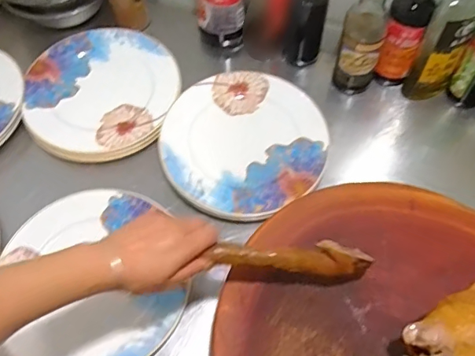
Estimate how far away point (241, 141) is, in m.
0.706
